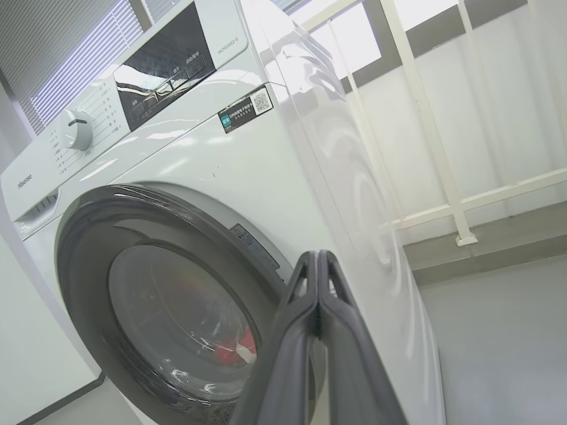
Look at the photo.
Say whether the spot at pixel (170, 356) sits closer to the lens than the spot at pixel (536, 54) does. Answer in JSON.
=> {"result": true}
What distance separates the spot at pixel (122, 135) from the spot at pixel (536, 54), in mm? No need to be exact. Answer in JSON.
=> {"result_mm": 1276}
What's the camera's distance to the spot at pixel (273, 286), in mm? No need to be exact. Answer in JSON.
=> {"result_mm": 318}
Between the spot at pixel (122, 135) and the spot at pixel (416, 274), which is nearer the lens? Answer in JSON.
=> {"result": "spot at pixel (122, 135)"}
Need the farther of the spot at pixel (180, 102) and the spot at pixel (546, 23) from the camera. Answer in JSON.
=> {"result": "spot at pixel (546, 23)"}
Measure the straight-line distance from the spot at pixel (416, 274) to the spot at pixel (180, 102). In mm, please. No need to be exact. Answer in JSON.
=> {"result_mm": 1086}
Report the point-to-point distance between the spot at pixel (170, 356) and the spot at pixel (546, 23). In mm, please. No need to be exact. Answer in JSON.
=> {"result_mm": 1459}
